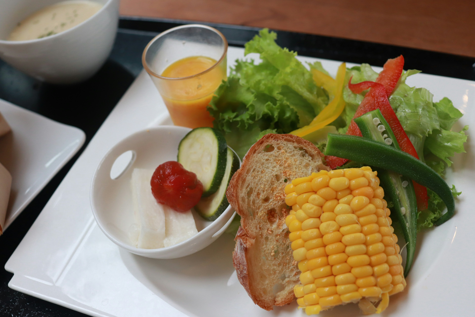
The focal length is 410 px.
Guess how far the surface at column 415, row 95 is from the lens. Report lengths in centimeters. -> 21.4
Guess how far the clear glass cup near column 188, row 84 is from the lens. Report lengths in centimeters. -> 25.1
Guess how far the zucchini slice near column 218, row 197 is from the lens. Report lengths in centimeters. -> 22.4
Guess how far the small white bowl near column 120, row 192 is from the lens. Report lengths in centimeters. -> 24.8
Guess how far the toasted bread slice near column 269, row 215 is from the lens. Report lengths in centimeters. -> 20.9
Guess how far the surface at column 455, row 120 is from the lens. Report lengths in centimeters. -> 22.1
